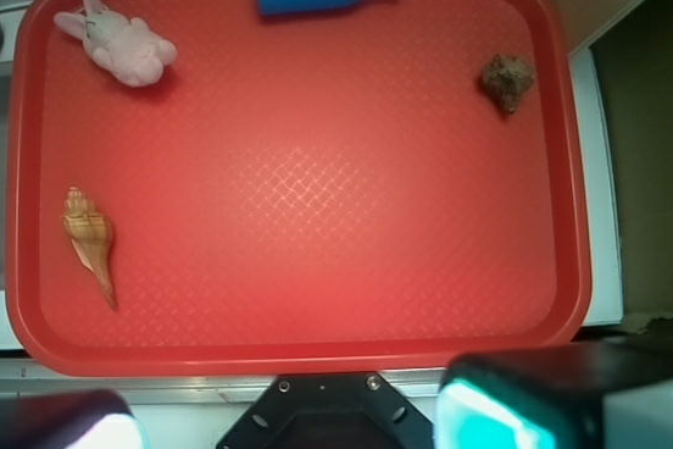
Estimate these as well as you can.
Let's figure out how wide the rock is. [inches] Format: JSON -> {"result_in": 1.4}
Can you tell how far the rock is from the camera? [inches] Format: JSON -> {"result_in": 11.0}
